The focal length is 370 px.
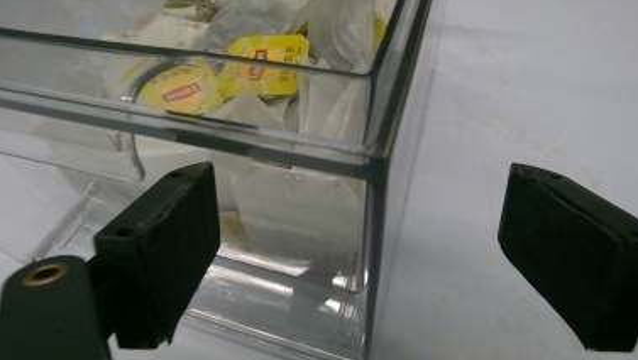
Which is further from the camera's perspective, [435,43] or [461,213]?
[435,43]

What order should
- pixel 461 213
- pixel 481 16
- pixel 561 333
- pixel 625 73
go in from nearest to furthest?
pixel 561 333
pixel 461 213
pixel 625 73
pixel 481 16

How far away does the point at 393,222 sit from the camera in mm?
164

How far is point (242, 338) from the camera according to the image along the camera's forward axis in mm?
140

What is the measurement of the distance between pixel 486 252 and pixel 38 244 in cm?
20.2

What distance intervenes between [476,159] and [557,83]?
85 mm

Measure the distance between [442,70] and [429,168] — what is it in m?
0.085

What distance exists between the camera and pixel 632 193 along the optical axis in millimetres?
163

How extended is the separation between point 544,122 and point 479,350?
0.131 metres

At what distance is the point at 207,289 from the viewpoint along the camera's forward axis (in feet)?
0.502

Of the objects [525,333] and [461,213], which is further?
[461,213]

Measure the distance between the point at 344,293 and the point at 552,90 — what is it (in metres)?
0.173

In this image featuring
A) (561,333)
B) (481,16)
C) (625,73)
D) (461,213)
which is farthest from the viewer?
(481,16)

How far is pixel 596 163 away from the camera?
0.175 m

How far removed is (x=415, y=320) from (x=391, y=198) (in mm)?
55

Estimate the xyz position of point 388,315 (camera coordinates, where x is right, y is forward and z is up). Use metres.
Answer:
(0.026, 0.140, -0.051)

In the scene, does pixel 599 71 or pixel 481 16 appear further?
pixel 481 16

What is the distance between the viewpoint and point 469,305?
5.47 inches

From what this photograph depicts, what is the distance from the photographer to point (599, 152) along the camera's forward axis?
17.9 centimetres

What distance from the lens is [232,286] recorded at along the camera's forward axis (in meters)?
0.153

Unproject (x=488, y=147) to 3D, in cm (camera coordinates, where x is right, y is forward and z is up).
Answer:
(8.7, 18.7, 1.7)

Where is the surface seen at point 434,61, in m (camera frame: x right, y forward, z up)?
(0.075, 0.236, 0.078)

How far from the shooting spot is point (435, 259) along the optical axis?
0.152 metres
